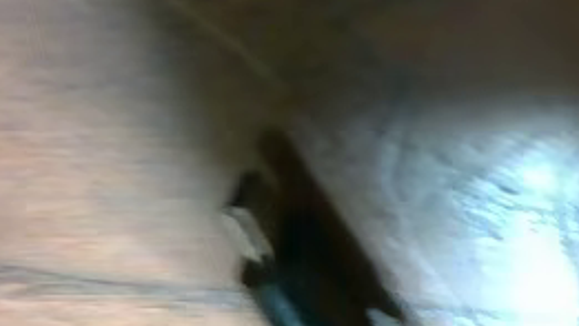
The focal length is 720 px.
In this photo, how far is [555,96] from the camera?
0.063 m

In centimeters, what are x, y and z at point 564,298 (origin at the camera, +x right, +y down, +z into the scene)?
(3.2, 1.6, 7.9)

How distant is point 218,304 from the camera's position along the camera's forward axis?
9.1 centimetres

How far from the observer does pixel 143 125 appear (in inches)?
2.94

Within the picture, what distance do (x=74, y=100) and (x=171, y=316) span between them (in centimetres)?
3.2

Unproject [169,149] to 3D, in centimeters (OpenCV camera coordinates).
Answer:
(-1.1, -0.1, 7.6)

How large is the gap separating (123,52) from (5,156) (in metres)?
0.020

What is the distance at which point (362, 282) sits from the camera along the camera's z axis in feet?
0.271

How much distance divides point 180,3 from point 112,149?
19 millimetres

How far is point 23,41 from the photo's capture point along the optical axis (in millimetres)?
71

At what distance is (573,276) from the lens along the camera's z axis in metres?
0.076

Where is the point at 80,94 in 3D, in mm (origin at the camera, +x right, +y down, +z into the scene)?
(-19, -6, 73)

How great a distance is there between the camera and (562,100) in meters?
0.063

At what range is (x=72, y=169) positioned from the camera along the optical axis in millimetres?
80

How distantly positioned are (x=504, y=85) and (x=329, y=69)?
1.6 cm

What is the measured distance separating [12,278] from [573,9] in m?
0.072

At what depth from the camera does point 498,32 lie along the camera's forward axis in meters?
0.060

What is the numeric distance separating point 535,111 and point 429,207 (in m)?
0.015
